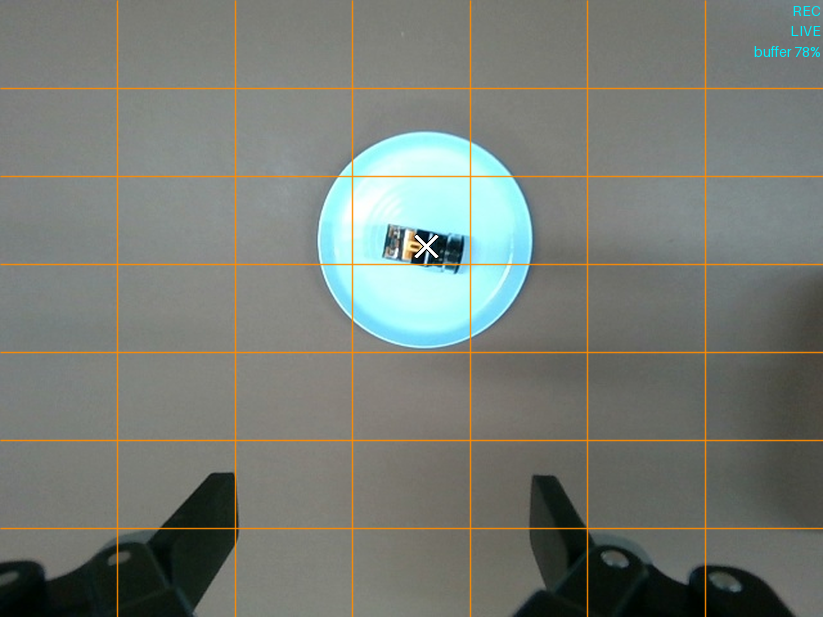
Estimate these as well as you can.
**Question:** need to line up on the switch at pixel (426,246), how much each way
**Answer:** right by 1.9 cm and up by 9.6 cm

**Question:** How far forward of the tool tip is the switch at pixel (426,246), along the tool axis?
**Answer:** 26.0 cm

